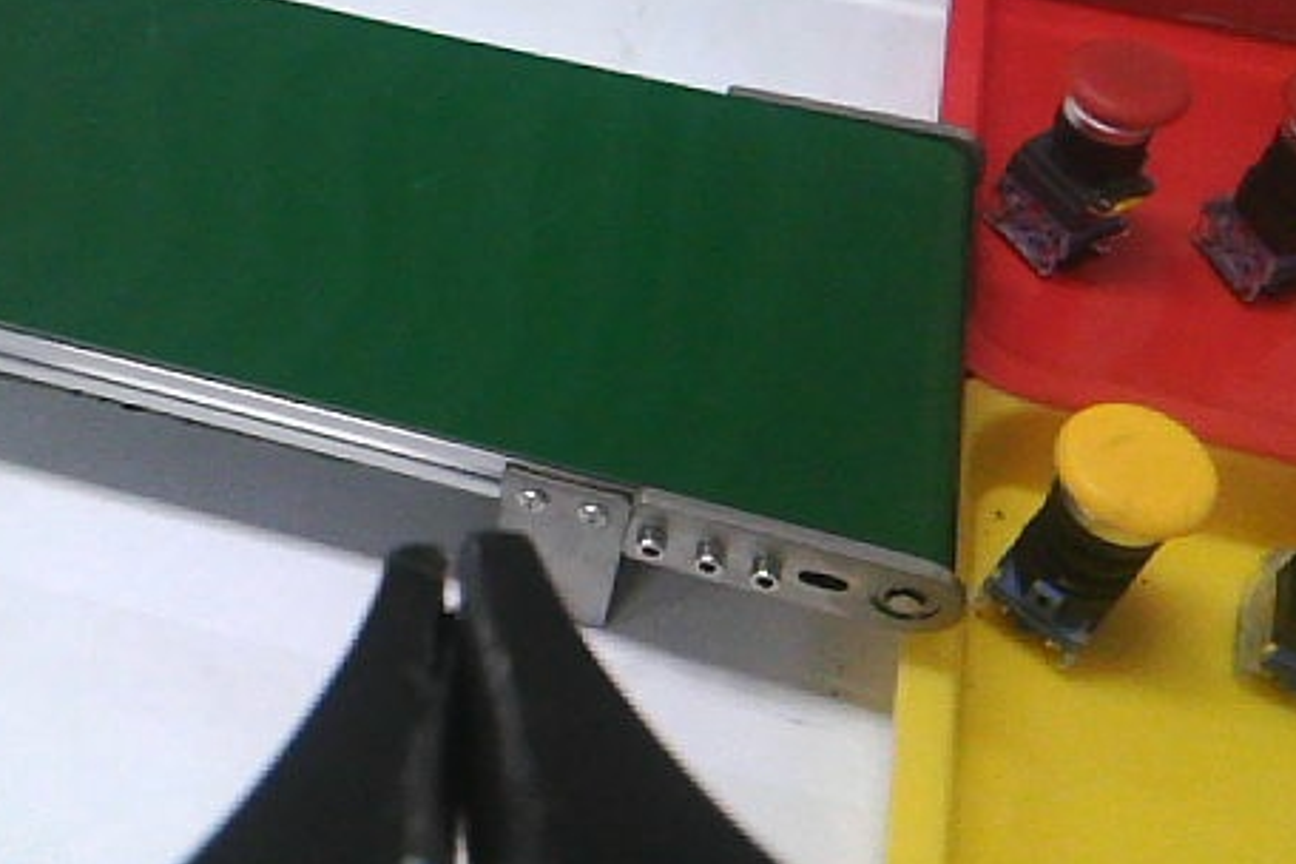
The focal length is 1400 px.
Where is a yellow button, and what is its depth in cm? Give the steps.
Pixel: (1138, 478)
Edge pixels: (1058, 474), (1215, 474)
Apparent size = 1215 - 1058 = 157 px
Real size: about 3.6 cm
Depth = focal length * real size / apparent size = 1400 * 3.6 / 157 = 32.1 cm
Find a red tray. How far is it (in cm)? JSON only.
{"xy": [1132, 328], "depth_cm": 46.4}
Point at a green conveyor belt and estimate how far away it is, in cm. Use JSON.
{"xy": [538, 260], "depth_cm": 39.0}
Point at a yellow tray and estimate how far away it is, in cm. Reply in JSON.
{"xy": [1138, 814], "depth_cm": 36.2}
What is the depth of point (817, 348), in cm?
37.3
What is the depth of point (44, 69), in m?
0.43
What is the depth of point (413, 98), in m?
0.43
